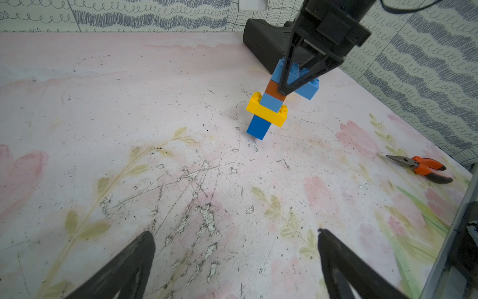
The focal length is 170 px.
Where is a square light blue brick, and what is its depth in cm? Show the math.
Location: (269, 102)
Opposite edges: (261, 98), (280, 107)
Span in pixels = √((280 − 261)² + (107 − 98)²) = 21 px
True span ≈ 3.2 cm
Distance = focal length × true span / span in pixels = 170 × 3.2 / 21 = 25.9 cm
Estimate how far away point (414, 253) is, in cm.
26.4
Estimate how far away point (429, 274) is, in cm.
25.1
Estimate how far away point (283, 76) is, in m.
0.221
